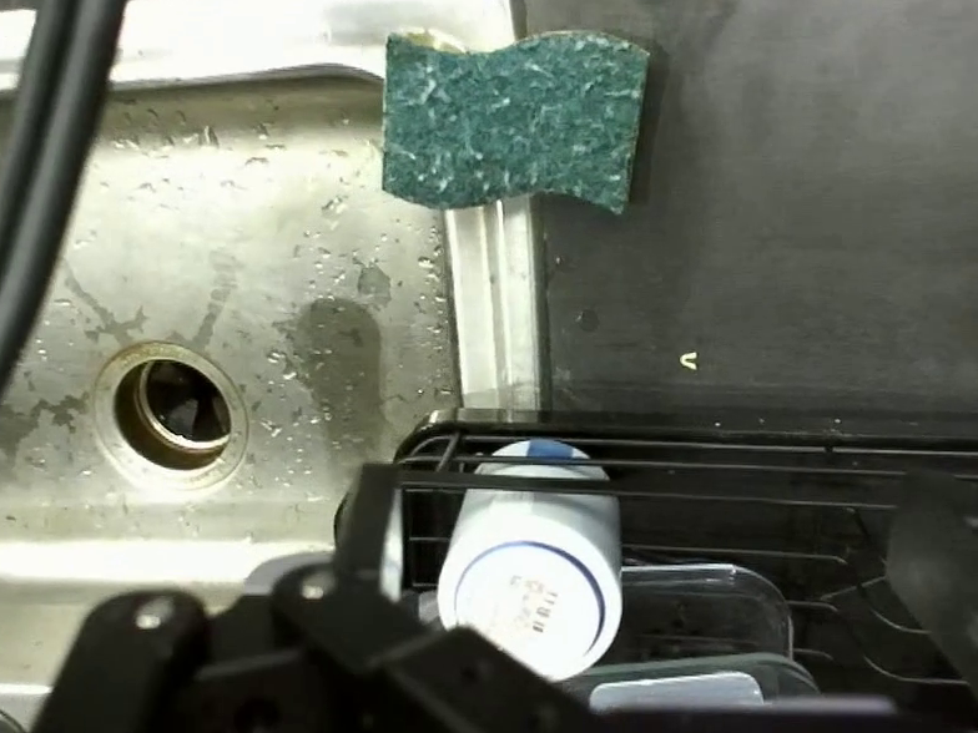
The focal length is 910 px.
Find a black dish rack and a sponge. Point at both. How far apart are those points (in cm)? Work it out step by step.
Black dish rack: at (740, 471), depth: about 40.9 cm
Sponge: at (508, 120), depth: about 38.9 cm
Gap in the image plane: about 18.4 cm
Depth gap = 40.9 - 38.9 = 2.0 cm
Total distance = sqrt(gap in the image plane^2 + depth gap^2) = sqrt(18.4^2 + 2.0^2) = 18.5 cm
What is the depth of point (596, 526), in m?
0.361
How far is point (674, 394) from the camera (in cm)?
46.1
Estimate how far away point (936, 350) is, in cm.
43.8
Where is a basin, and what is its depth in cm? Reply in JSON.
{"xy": [286, 309], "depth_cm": 61.1}
